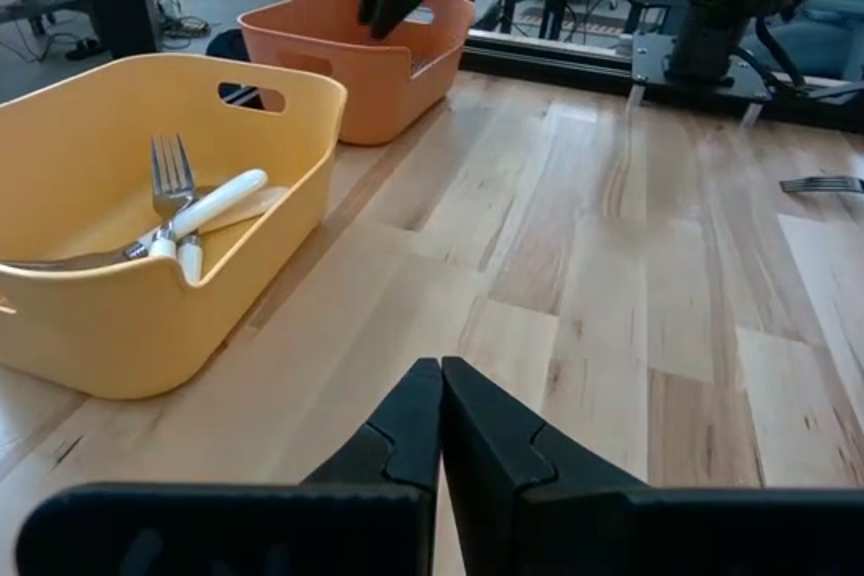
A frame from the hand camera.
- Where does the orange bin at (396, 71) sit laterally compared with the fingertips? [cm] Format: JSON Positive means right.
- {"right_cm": -1.2}
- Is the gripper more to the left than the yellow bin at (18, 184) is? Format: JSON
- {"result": false}
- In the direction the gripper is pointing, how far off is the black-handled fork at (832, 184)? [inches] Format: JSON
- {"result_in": 11.8}
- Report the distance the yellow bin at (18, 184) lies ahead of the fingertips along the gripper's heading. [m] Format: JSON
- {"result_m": 0.161}
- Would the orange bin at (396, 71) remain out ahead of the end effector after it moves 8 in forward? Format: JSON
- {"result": true}
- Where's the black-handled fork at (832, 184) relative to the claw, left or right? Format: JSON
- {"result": "right"}
